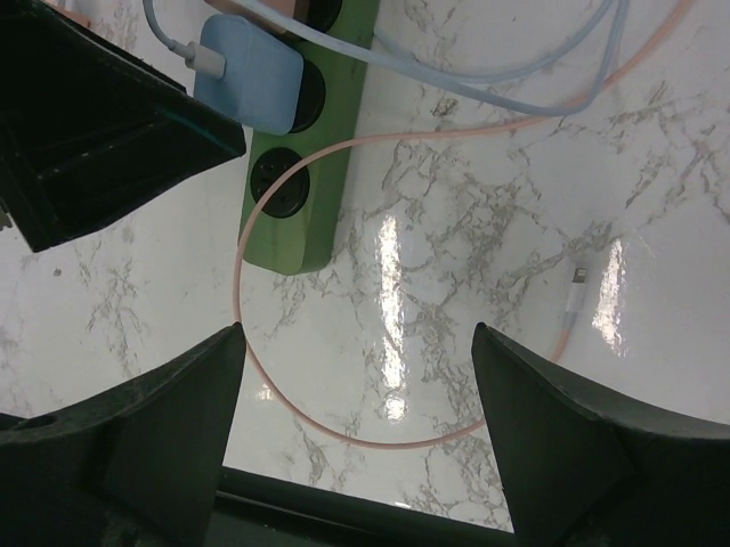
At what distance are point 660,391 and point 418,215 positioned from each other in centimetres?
14.2

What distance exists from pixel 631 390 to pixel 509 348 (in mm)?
130

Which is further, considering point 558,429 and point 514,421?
point 514,421

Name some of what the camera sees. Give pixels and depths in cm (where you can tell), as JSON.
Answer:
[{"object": "thin pink cable", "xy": [332, 433]}, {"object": "blue plug", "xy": [249, 80], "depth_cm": 18.7}, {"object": "strip", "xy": [302, 217], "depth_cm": 23.4}]

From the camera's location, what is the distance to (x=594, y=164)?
20.3cm

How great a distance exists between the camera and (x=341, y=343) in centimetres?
26.9

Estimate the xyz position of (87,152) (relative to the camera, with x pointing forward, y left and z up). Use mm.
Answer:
(141, 88, 39)

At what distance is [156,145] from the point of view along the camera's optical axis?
159 millimetres

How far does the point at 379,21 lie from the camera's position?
0.769ft

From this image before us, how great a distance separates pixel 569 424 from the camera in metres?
0.080

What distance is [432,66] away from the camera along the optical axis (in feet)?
0.744

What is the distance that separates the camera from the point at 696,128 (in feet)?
0.612

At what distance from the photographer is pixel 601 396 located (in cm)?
8.7

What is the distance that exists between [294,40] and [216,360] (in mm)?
163

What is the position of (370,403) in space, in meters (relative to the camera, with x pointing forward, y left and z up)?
(0.266, -0.004, -0.077)

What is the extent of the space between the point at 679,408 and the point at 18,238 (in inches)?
19.25

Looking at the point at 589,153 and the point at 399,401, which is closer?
the point at 589,153

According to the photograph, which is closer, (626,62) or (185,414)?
(185,414)
